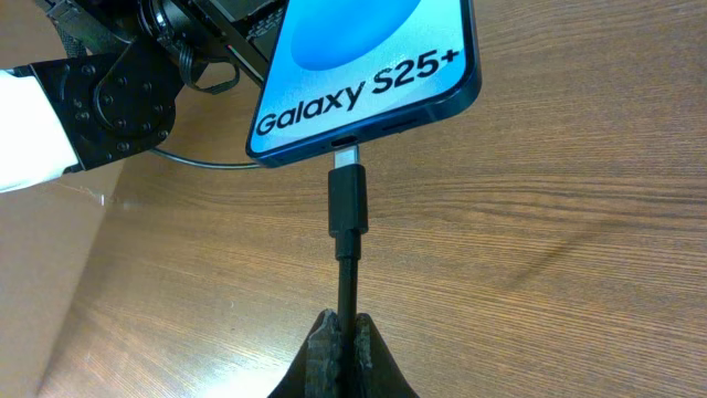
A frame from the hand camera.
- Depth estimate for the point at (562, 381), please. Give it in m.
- 0.244m.
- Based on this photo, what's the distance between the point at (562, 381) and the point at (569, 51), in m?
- 0.273m.
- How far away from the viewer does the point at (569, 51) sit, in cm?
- 31.8cm.
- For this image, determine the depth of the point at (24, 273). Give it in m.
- 0.662m.
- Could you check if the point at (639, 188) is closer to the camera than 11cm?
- No.
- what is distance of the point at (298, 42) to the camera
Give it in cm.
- 13.1cm.
